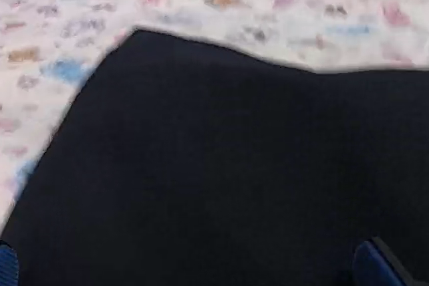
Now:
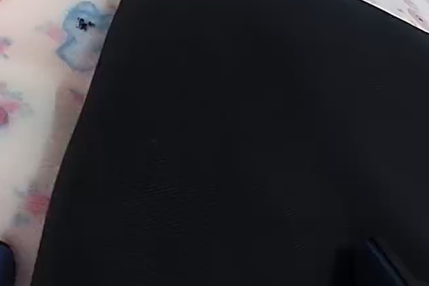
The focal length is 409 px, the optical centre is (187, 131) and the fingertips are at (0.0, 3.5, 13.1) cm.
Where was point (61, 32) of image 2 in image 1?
[14, 184]
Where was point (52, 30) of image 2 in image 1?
[9, 184]
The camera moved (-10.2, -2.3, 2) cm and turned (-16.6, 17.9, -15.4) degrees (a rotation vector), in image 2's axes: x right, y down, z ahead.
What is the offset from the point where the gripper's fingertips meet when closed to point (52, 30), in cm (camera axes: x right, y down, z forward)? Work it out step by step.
Match in image 1: (9, 184)
Lens distortion: too large to triangulate
Estimated depth: about 14.2 cm
Right of the camera: about -5.0 cm
Down from the camera: about -3.7 cm
Offset = (right, down, depth) - fingertips = (-5.0, -3.7, 14.2) - (0.0, 3.5, 13.1) = (-5.0, -7.2, 1.1) cm
Between the fingers? no
